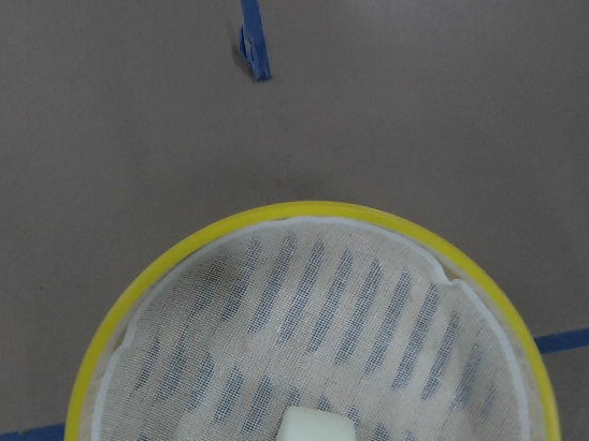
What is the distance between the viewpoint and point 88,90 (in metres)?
0.292

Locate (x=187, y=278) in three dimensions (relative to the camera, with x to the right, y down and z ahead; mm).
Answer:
(-54, 29, 250)

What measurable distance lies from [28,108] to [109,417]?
7.15 inches

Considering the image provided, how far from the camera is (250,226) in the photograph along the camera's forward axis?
0.237 meters

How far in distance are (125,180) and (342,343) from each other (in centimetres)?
15.4

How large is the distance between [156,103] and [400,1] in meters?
0.156

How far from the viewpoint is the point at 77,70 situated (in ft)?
0.961

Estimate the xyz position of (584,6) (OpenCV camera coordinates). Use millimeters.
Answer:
(172, -127, 297)

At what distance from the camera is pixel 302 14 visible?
0.971ft

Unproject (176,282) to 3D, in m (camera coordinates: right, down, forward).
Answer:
(-0.059, 0.031, 0.248)

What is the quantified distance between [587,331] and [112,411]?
0.259 meters

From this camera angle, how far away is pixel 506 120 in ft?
0.959

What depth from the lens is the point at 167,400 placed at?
0.252m

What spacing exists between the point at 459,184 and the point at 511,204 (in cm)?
3.2

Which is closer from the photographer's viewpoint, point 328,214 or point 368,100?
point 328,214

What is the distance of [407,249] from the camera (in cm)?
24.8

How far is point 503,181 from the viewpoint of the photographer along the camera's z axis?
11.39 inches

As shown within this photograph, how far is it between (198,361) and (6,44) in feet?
0.713

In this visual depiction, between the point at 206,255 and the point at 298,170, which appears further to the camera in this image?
the point at 298,170

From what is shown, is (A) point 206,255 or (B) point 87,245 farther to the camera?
(B) point 87,245

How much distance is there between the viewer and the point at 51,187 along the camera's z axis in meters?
0.288
